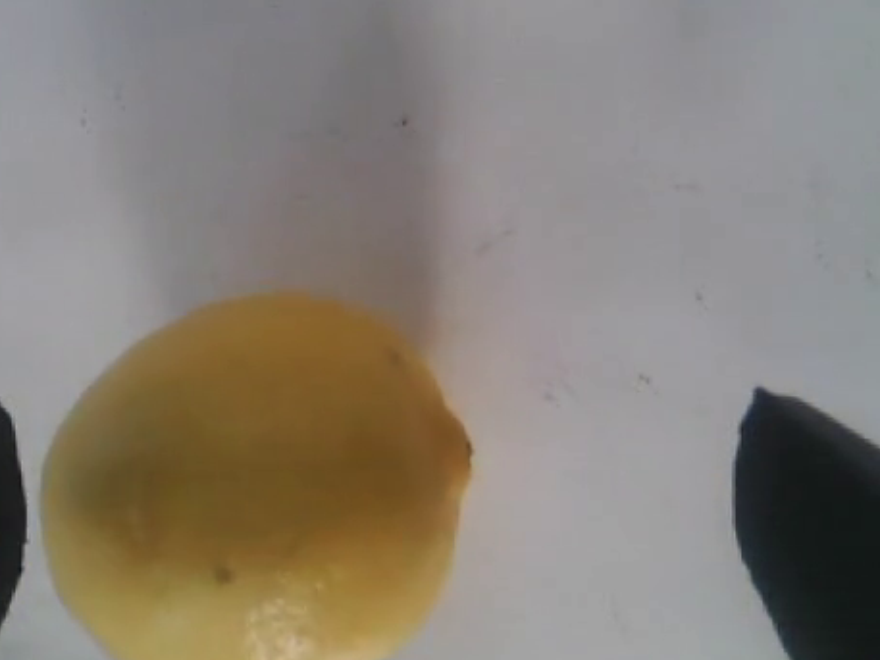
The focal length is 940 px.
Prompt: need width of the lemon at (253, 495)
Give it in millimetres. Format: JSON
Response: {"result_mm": 59}

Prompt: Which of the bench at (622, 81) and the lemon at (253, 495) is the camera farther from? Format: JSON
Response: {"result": "bench"}

